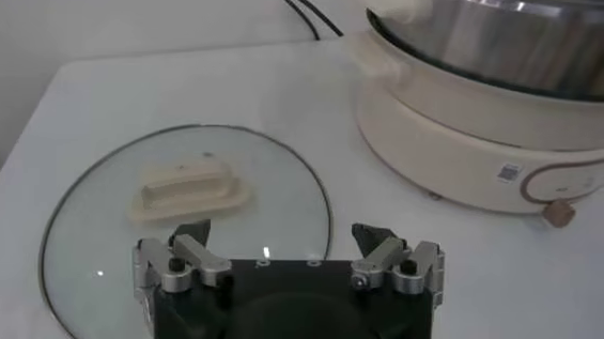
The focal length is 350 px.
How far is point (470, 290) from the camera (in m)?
0.313
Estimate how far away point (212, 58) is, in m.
0.615
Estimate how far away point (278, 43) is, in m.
0.658
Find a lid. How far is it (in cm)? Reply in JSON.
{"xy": [277, 227], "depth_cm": 35.6}
